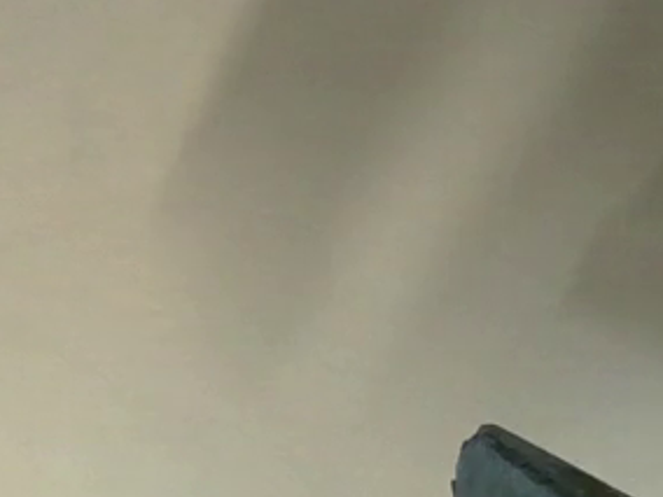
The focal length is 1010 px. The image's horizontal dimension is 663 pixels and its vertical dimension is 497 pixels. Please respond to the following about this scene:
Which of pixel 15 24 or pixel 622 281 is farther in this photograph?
pixel 15 24

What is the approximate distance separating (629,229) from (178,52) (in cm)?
9.1

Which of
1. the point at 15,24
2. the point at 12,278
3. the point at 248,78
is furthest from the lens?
the point at 12,278

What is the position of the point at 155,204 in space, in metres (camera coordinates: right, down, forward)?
(-0.038, -0.009, 0.214)

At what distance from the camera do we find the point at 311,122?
19.4 centimetres

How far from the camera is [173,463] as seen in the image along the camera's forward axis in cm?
23.3

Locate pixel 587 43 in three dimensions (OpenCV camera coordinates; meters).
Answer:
(0.039, -0.032, 0.169)

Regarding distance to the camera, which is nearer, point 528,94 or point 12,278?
point 528,94

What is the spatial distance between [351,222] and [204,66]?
0.043m

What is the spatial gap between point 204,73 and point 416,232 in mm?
52

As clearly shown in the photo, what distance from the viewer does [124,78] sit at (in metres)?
0.210

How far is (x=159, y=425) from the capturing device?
9.13 inches

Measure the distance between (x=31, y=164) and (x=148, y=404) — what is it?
6.2 centimetres

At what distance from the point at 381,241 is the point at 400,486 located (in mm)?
52

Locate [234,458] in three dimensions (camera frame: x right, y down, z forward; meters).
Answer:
(-0.022, 0.047, 0.225)

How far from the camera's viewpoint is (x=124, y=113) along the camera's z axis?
212 millimetres

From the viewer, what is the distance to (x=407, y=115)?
7.28 inches

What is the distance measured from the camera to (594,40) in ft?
0.554

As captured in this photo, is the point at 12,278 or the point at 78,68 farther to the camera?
the point at 12,278

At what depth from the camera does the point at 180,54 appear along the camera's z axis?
202 mm

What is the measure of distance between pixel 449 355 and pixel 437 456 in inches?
0.88

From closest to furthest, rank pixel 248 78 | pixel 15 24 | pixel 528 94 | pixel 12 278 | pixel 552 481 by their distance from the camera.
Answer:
pixel 552 481
pixel 528 94
pixel 248 78
pixel 15 24
pixel 12 278

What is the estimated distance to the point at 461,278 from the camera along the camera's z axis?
19.0 cm
